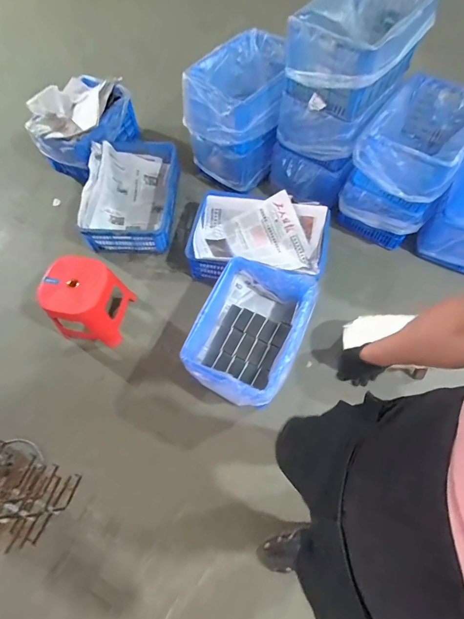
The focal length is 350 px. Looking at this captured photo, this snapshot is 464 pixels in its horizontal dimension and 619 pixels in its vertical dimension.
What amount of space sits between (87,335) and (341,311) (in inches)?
45.01

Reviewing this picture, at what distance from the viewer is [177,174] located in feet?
6.045

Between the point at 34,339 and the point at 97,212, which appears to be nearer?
the point at 34,339

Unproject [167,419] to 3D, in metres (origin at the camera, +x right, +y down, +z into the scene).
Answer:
(-0.266, 0.456, 1.430)

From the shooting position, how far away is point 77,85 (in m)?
1.973

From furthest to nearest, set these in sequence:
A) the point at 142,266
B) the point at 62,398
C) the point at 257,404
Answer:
1. the point at 142,266
2. the point at 62,398
3. the point at 257,404

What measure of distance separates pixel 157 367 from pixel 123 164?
1147mm

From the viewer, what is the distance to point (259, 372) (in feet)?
4.394

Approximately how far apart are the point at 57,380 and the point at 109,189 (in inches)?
39.17

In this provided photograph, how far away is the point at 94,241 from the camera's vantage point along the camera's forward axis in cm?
167.7

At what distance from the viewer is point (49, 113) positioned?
5.785ft

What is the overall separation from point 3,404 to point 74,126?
1.323 metres

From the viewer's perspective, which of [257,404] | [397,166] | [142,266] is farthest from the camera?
[142,266]

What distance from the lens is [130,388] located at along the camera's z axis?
1447 mm

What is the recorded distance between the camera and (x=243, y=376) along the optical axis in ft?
4.415

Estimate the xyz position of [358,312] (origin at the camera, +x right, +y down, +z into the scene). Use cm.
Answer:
(59.4, 1.5, 162.0)

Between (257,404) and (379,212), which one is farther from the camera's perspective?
(379,212)

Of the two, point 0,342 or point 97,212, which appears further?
point 97,212

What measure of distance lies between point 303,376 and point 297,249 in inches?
22.84

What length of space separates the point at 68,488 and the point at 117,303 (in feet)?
2.350

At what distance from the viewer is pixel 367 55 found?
115.3 centimetres

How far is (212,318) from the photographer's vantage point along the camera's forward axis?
4.327ft

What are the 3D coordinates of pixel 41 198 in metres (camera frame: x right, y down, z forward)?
(-1.017, -0.592, 1.847)
